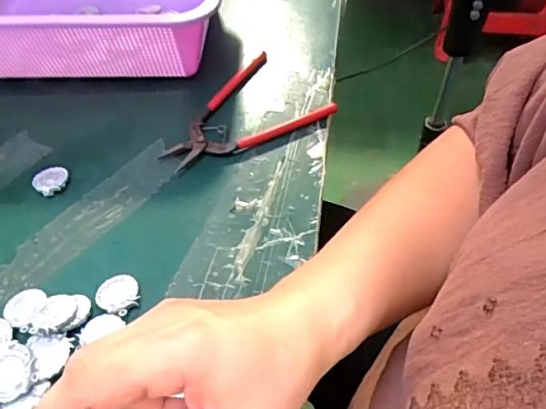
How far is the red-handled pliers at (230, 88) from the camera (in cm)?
42.1
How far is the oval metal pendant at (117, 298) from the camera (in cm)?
32.0
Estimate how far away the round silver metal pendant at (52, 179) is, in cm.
39.1
